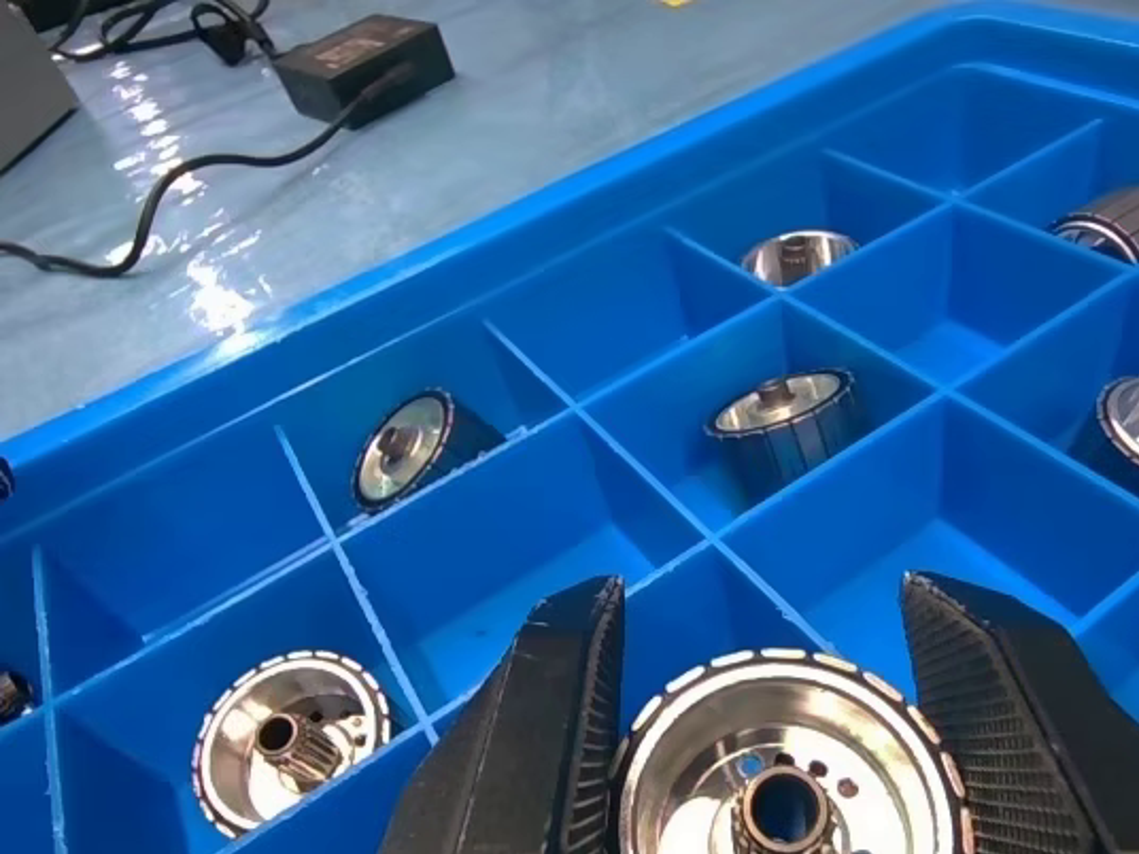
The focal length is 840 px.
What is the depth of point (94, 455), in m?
0.171
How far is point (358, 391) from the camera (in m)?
0.192
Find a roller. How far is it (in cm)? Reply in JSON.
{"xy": [793, 746], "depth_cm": 9.1}
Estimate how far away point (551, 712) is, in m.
0.073
